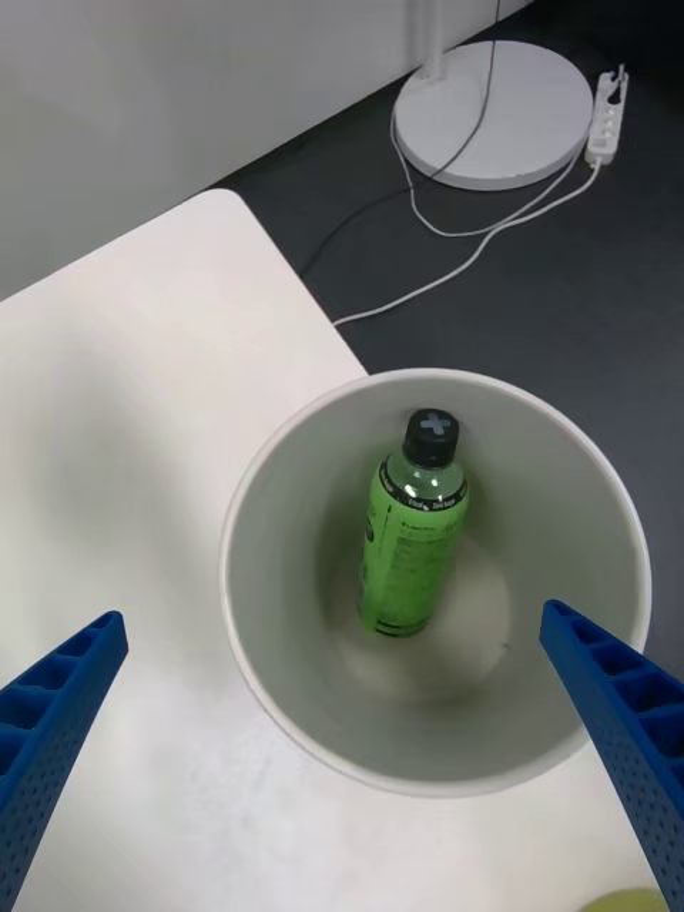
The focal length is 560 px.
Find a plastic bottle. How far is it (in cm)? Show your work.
Pixel: (411, 549)
Edges: (368, 517), (461, 529)
Apparent span = sqrt((461 - 368)^2 + (529 - 517)^2) = 94 px
Real span: about 5.9 cm
Distance = focal length * real span / apparent span = 560 * 5.9 / 94 = 35.1 cm
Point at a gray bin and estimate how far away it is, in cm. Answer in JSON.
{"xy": [285, 570], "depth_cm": 37.7}
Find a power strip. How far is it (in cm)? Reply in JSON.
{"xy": [610, 114], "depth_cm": 159.2}
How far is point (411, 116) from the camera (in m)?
1.675
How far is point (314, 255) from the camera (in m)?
1.563
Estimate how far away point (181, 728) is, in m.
0.478
